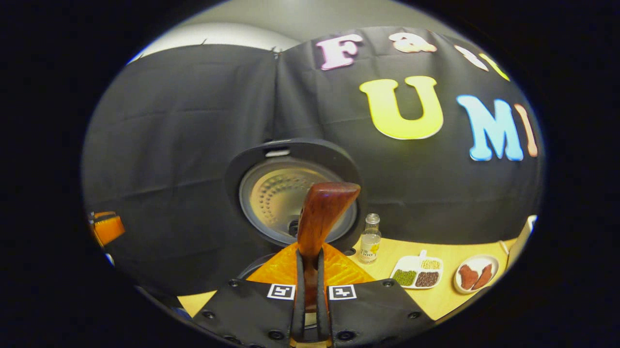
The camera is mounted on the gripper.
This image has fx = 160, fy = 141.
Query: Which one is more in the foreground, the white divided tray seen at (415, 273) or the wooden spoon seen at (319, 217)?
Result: wooden spoon
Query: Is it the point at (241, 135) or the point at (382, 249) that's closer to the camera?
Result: point at (382, 249)
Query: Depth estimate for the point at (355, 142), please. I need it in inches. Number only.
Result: 26.2
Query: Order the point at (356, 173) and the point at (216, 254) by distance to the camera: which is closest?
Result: point at (356, 173)
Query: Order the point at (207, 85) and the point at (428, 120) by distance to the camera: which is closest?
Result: point at (428, 120)
